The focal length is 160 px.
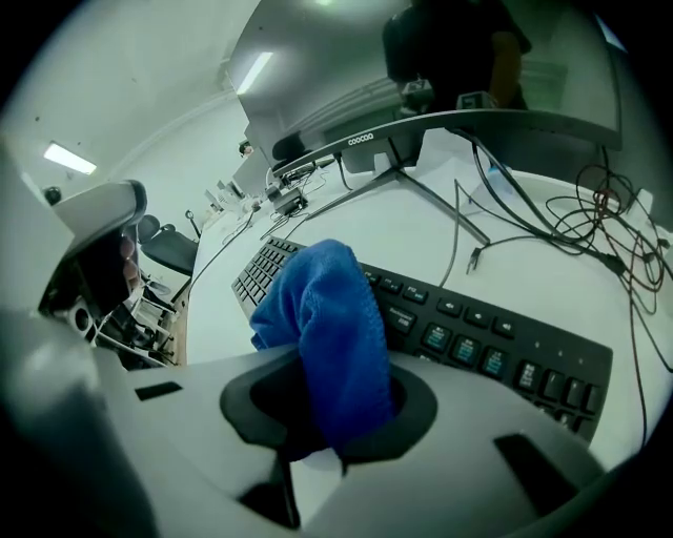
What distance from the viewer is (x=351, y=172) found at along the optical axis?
0.420m

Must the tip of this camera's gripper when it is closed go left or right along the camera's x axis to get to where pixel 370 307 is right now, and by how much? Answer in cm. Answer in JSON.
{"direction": "right", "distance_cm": 2.6}

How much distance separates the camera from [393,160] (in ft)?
0.828

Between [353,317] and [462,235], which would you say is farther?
[462,235]

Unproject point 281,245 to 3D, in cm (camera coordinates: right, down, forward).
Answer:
(-8.9, -3.4, 25.2)

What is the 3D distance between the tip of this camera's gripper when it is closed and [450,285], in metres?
0.119

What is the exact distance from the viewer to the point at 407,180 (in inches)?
9.52

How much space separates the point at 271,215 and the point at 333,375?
55.3 cm

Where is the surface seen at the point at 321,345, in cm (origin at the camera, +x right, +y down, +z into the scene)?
(-0.7, 4.2, 7.9)

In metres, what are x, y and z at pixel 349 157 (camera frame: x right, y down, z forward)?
(0.038, -0.293, 0.379)

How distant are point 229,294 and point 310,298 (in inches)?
10.94

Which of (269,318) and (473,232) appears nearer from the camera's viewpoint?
(269,318)

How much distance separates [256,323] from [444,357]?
0.136 m

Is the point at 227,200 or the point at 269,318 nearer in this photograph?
the point at 269,318

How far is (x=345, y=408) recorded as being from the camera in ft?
0.223

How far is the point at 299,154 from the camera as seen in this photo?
28.9 cm

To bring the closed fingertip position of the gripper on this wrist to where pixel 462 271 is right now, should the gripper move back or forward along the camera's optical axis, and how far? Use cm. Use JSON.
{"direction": "forward", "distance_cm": 2.1}

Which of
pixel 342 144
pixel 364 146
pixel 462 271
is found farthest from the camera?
pixel 364 146

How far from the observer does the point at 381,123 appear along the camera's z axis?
158mm

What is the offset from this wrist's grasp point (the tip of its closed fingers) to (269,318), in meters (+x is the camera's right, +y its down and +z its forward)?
(-0.043, -0.012, 0.007)

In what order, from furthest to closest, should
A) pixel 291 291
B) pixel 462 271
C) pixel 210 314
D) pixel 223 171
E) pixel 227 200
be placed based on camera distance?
1. pixel 223 171
2. pixel 227 200
3. pixel 210 314
4. pixel 462 271
5. pixel 291 291

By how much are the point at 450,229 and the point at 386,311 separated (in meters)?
0.139

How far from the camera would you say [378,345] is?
7.4 centimetres

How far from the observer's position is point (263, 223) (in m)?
0.506

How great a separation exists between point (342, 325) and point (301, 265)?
47 mm

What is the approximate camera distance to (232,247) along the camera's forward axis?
19.15 inches

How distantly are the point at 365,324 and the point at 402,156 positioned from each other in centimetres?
33.5
